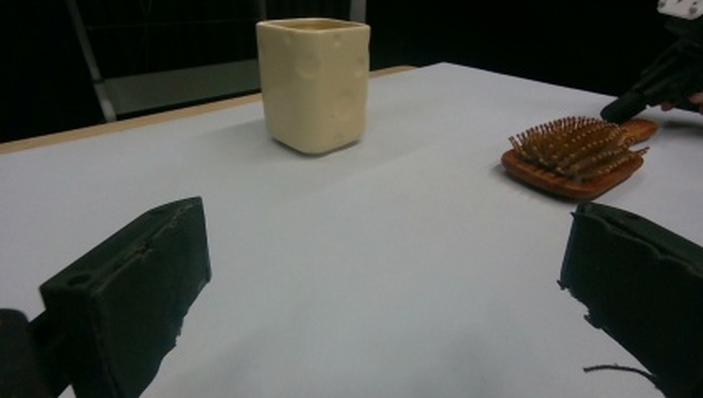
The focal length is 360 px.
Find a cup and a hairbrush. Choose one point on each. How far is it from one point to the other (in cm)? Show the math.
Cup: pixel (317, 85), depth ≈ 30.2 cm
Hairbrush: pixel (574, 150), depth ≈ 30.0 cm
Gap across the image ≈ 22.3 cm
Depth gap = 30.2 - 30.0 = 0.2 cm
Total distance = sqrt(gap across the image^2 + depth gap^2) = sqrt(22.3^2 + 0.2^2) = 22.3 cm
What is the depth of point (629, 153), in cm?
30.6
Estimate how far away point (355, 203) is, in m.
0.274
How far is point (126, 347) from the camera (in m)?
0.062
